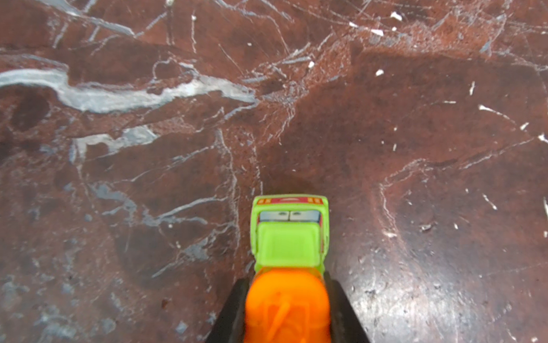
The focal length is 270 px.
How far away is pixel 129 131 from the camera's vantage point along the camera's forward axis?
11.9cm

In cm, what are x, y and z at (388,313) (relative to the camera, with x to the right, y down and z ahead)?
(4.9, 5.6, 11.6)

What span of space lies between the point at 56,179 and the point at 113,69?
0.050m

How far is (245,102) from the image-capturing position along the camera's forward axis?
0.116 metres

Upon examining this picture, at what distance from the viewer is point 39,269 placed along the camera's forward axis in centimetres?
12.2

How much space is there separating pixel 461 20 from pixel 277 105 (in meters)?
0.092

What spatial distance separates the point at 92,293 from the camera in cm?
12.2

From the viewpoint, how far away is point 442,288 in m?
0.115

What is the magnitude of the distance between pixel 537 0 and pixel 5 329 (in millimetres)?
269

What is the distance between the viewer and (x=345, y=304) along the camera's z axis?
8.2 cm

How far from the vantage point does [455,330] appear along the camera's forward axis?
4.55 inches

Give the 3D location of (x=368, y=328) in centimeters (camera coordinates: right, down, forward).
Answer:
(4.1, 6.2, 11.7)

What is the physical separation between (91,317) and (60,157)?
0.209ft

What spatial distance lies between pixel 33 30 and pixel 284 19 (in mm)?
110

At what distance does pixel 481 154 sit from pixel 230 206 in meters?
0.113

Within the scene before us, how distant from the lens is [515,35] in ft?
0.361

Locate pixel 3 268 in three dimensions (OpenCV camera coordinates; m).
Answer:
(-0.111, 0.037, 0.123)

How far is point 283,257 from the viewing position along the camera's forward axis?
86mm
